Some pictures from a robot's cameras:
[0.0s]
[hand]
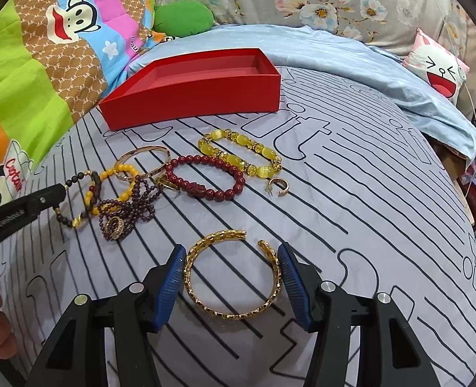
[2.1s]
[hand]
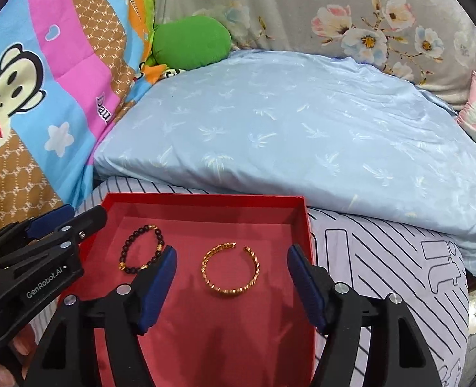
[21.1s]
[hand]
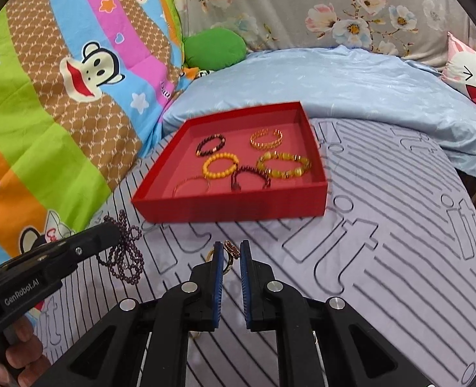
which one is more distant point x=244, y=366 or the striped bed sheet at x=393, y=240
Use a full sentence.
In this photo, of point x=244, y=366 and the striped bed sheet at x=393, y=240, the more distant one is the striped bed sheet at x=393, y=240.

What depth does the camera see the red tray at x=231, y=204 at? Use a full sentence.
Measured from the camera, the red tray at x=231, y=204 is 21.5 cm away.

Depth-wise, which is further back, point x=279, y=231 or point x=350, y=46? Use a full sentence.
Between point x=279, y=231 and point x=350, y=46, the more distant from the lens is point x=350, y=46.

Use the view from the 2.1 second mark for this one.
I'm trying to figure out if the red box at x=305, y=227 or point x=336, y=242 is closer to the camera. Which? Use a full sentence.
Out of the red box at x=305, y=227 and point x=336, y=242, closest to the camera is the red box at x=305, y=227.

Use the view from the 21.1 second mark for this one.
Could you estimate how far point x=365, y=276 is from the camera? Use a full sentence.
The image puts point x=365, y=276 at a depth of 15.1 cm.

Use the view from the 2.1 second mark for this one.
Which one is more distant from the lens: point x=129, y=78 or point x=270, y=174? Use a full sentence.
As for point x=129, y=78 and point x=270, y=174, the farther away is point x=129, y=78.

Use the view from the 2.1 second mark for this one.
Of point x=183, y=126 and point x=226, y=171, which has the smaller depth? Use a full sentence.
Between point x=183, y=126 and point x=226, y=171, the one closer to the camera is point x=226, y=171.

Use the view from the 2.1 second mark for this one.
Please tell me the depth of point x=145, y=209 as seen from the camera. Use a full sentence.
The estimated depth of point x=145, y=209 from the camera is 23.4 cm.

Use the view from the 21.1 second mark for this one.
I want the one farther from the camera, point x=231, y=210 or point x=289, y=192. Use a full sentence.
Of point x=231, y=210 and point x=289, y=192, the more remote from the camera is point x=231, y=210.

